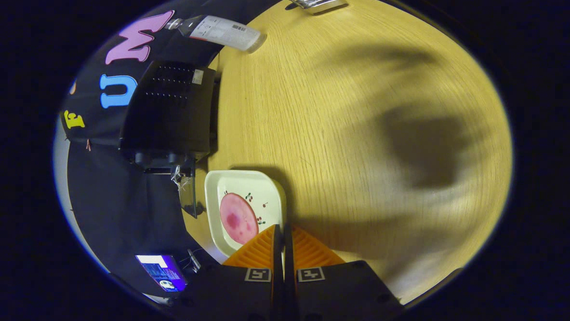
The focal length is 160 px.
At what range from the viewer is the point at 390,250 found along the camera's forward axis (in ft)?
0.28

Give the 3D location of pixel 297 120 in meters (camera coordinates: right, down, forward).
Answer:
(0.012, -0.045, 0.150)

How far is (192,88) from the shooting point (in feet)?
0.80

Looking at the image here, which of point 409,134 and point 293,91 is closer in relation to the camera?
point 409,134

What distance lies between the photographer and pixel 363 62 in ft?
0.32

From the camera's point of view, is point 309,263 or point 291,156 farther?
point 291,156

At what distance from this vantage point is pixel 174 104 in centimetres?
21.4

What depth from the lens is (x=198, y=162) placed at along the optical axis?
15.60 inches

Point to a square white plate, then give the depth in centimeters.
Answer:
(263, 188), 17.6 centimeters

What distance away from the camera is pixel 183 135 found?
226 mm

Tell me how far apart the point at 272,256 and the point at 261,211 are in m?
0.09

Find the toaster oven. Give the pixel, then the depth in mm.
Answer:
[169,111], 206 mm

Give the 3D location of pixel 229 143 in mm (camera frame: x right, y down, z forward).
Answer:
(-93, -33, 252)

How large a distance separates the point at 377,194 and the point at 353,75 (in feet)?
0.36

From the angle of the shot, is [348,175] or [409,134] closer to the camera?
[409,134]

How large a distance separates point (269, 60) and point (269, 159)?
163 mm

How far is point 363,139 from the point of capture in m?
0.10

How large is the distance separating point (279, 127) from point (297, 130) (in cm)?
2.6

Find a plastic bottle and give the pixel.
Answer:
[222,31]

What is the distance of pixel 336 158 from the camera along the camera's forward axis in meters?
0.12
